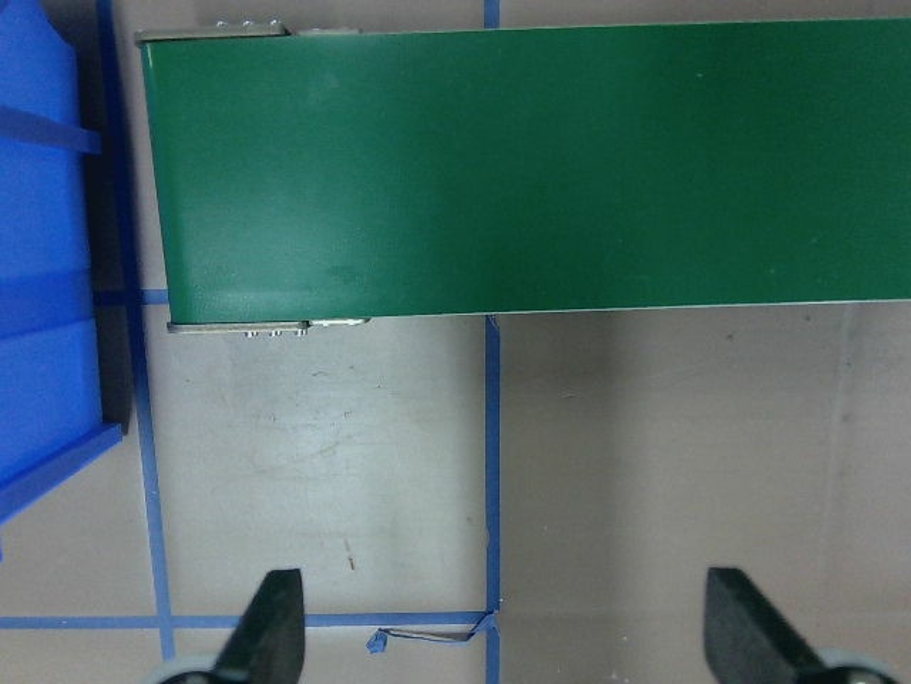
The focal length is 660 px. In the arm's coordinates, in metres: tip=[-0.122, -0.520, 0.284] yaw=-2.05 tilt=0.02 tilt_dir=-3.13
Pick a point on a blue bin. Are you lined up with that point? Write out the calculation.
Blue bin: pixel (51, 428)
Where the gripper would land: (475, 371)
Offset right in the picture ≈ -0.252 m
Offset up in the picture ≈ -0.016 m
Picture right, in the arm's axes = (cos(yaw), sin(yaw)) = (cos(-2.05), sin(-2.05)) = (-0.461, -0.887)
Picture up, in the arm's axes = (-sin(yaw), cos(yaw)) = (0.887, -0.461)
Move = offset right × picture right + offset up × picture up = -0.252 × (-0.461, -0.887) + (-0.016) × (0.887, -0.461) = (0.102, 0.231) m
New position = tip + move = (-0.122, -0.520) + (0.102, 0.231) = (-0.020, -0.289) m
Length of the move = √(0.102² + 0.231²) = 0.253 m
Lined up (within 0.02 m)? 0.253 ≥ 0.02, so no
